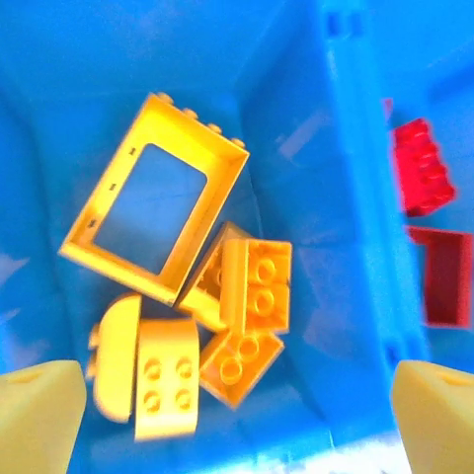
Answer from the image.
end effector lateral offset to the small glossy orange plastic brick at x=234, y=359: 0.1cm left
the bright blue plastic bin at x=33, y=88 horizontal side vs hand: Left
the bright blue plastic bin at x=33, y=88 offset above or below gripper aim (wrist camera): 5.6cm up
the bright blue plastic bin at x=33, y=88 z distance from camera: 18.9cm
fingertips to the small glossy orange plastic brick at x=234, y=359 along approach axis: 10.2cm
